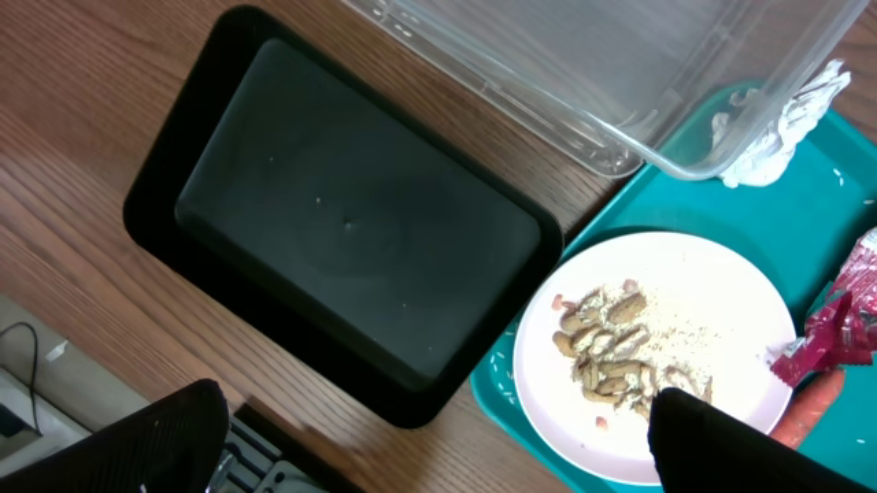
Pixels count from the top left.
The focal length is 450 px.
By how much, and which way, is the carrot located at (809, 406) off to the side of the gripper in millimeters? right: 253 mm
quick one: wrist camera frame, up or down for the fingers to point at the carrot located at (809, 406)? down
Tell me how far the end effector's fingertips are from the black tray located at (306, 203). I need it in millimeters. 270 mm
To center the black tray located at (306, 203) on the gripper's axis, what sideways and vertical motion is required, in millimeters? left: 101 mm / down: 46 mm
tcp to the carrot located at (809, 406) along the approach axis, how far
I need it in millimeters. 153 mm
